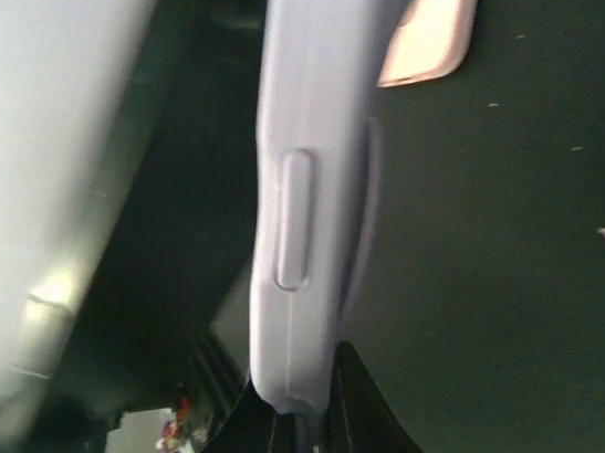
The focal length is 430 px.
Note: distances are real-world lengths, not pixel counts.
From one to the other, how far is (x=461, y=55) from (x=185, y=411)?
17.50 inches

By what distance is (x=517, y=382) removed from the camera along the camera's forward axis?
187 millimetres

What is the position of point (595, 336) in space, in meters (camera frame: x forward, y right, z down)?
(0.164, 0.110, 0.041)

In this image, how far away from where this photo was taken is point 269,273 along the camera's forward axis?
0.177 ft

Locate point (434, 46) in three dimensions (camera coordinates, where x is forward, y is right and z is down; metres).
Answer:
(0.231, 0.071, -0.097)

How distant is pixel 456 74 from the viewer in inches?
8.89

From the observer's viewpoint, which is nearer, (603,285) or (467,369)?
(603,285)

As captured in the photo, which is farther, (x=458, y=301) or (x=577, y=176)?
(x=458, y=301)

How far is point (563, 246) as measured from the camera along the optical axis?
0.17m

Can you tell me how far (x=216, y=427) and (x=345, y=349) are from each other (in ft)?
1.27

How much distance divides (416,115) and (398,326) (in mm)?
121

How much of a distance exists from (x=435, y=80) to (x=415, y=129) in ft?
0.10

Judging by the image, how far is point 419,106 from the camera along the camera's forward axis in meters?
0.25

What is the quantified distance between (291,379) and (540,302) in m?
0.16

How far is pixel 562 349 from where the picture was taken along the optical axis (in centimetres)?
17.3

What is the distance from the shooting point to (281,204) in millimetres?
51

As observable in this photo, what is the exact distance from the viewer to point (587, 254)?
0.550ft

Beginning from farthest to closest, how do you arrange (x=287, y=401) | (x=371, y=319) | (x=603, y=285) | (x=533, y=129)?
(x=371, y=319), (x=533, y=129), (x=603, y=285), (x=287, y=401)

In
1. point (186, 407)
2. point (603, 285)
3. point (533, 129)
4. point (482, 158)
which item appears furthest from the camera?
point (186, 407)

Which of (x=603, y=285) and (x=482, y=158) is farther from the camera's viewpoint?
(x=482, y=158)

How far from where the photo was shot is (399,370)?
0.795 feet

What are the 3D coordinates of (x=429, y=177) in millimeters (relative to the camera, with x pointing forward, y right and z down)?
(236, 69, -27)

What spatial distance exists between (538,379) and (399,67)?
176mm
